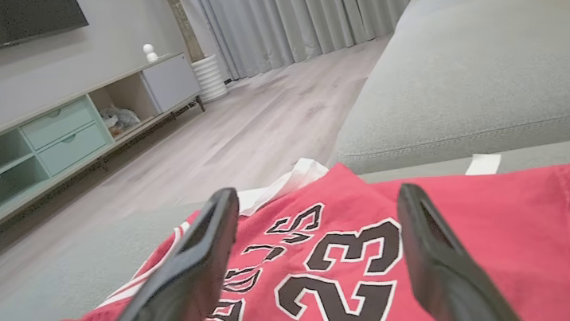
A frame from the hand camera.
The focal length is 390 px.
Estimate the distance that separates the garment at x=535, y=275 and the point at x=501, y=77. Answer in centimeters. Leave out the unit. 46
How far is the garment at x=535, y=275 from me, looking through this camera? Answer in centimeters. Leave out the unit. 20
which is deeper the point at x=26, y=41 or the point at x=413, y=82 point at x=26, y=41
